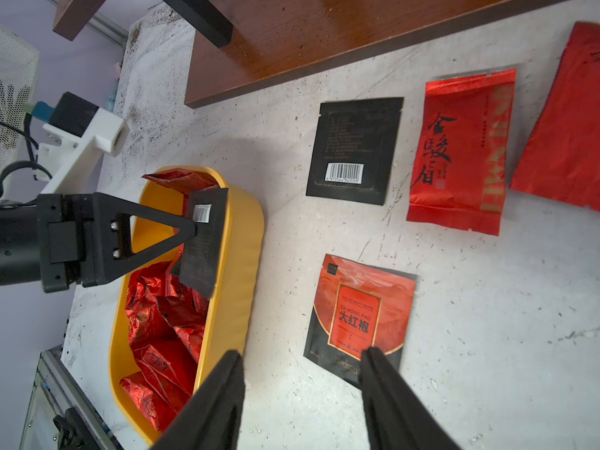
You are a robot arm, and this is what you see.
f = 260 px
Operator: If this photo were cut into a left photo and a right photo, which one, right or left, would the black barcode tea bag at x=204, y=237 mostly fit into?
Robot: Left
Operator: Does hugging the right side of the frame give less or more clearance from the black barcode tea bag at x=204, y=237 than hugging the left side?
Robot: More
